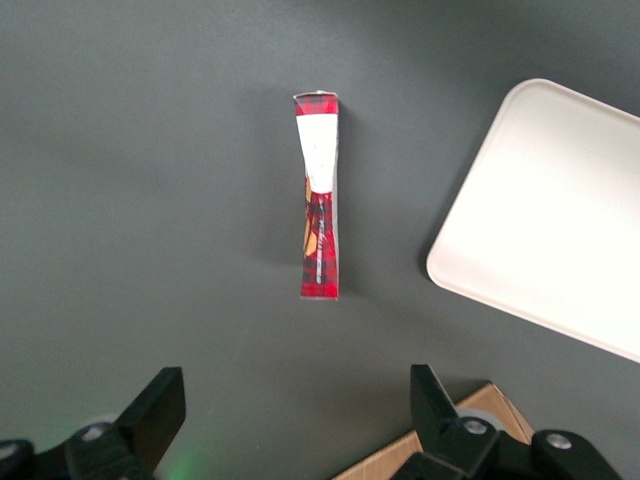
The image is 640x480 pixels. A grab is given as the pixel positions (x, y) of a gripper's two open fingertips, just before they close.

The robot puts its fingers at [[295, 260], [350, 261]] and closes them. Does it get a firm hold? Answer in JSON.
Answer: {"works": false, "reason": "off_balance"}

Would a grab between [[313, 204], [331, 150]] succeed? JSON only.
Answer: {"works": false, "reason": "too_narrow"}

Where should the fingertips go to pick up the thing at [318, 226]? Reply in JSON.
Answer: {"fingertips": [[298, 200], [346, 201]]}

